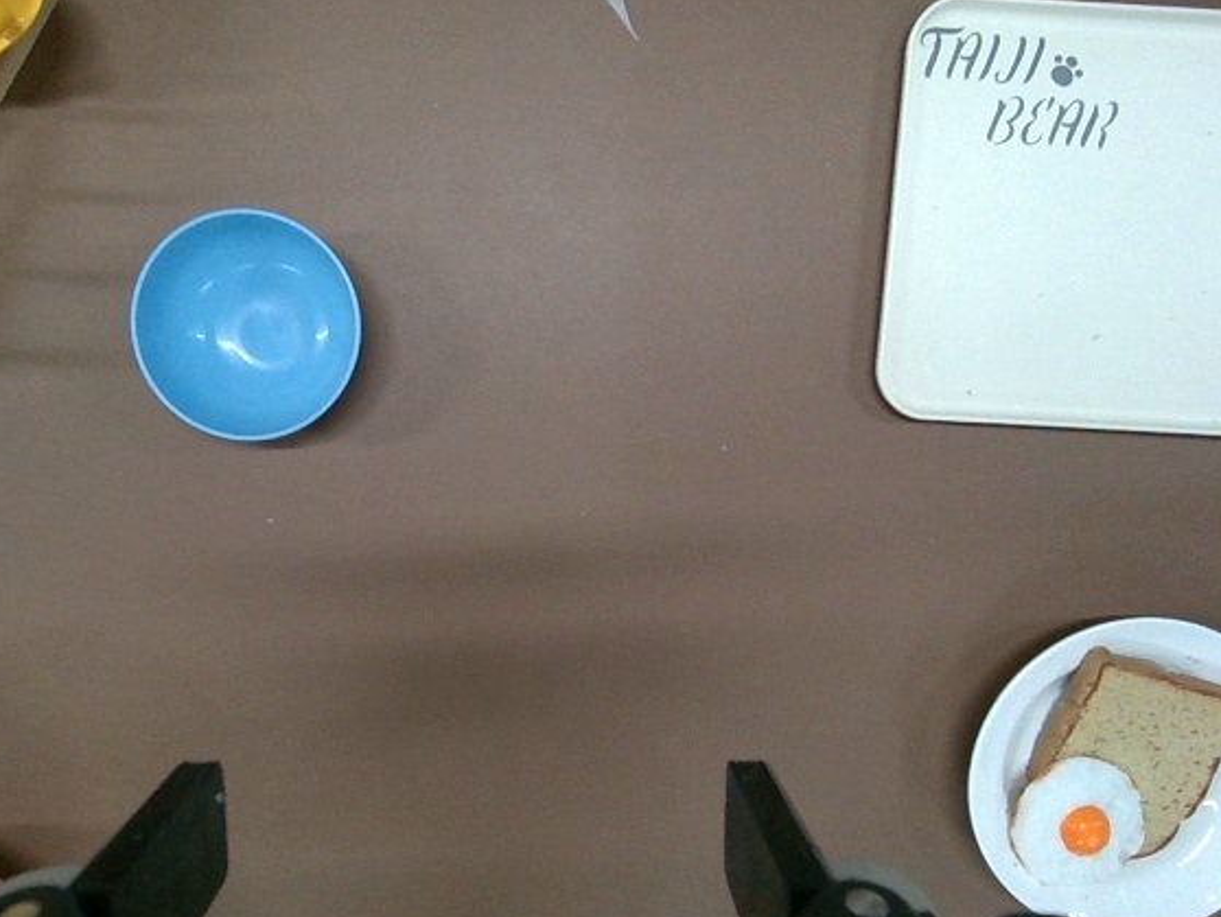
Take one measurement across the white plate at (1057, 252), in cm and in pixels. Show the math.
Real size: about 26.7 cm
Edges: (1049, 426), (1072, 2)
Apparent size = sqrt((1072 - 1049)^2 + (426 - 2)^2) = 425 px
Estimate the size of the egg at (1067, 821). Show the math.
Real size: about 8.0 cm
Edges: (1014, 821), (1143, 821)
Apparent size = 1143 - 1014 = 129 px
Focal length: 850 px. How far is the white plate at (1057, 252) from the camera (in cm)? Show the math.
Depth = focal length * real size / apparent size = 850 * 26.7 / 425 = 53.4 cm
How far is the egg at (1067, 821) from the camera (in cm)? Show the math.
Depth = focal length * real size / apparent size = 850 * 8.0 / 129 = 52.7 cm
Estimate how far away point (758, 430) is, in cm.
55.6
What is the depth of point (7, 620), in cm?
56.1
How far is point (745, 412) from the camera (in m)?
0.555
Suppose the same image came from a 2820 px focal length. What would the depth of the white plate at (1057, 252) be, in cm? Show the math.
Depth = focal length * real size / apparent size = 2820 * 26.7 / 425 = 177.2 cm
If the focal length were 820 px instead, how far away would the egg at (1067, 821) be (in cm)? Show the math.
Depth = focal length * real size / apparent size = 820 * 8.0 / 129 = 50.9 cm
